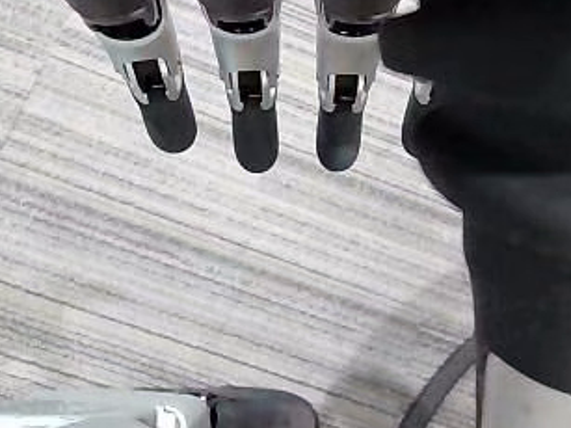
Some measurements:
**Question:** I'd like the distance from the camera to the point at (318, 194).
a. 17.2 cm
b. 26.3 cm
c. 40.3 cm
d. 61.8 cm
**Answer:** d

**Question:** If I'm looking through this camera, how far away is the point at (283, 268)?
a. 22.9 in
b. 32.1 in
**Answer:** a

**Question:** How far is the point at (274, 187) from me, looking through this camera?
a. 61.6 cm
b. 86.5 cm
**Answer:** a

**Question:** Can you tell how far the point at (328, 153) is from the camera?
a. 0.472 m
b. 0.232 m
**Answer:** b

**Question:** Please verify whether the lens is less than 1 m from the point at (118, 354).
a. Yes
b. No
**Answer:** a

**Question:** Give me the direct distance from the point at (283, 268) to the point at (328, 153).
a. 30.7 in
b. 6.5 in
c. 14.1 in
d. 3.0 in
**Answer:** c

